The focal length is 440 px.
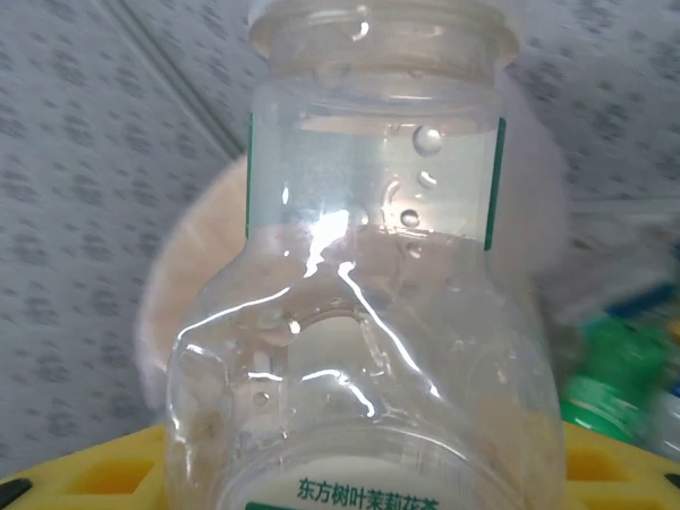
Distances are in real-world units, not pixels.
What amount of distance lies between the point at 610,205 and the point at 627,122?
0.362ft

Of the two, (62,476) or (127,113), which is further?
(127,113)

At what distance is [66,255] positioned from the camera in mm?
639

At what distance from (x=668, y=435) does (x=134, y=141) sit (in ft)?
2.485

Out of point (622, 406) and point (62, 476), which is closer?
point (62, 476)

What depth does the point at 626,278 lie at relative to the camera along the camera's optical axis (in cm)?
41.9

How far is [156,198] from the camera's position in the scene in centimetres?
73.9

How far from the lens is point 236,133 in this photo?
818mm

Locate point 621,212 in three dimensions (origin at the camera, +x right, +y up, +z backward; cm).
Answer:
(33.8, 5.1, -52.8)

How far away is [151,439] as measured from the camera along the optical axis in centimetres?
7.6

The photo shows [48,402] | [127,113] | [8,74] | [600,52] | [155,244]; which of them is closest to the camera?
[600,52]

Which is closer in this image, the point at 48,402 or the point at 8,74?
the point at 8,74

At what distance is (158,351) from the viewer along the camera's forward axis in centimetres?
26.9

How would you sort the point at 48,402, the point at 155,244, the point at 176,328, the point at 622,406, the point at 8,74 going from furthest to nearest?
the point at 155,244 → the point at 48,402 → the point at 8,74 → the point at 622,406 → the point at 176,328

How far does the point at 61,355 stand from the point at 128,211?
0.237 metres

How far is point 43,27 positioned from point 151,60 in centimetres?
14.8

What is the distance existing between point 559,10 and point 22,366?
0.776 meters

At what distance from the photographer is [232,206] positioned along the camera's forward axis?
400mm

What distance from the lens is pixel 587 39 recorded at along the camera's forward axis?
0.428 metres

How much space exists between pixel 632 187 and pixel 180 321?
0.533 metres

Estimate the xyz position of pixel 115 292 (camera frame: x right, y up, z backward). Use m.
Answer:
(-0.356, -0.060, -0.695)

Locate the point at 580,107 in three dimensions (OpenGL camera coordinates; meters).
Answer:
(0.265, 0.163, -0.485)

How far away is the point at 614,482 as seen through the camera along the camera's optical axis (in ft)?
0.197
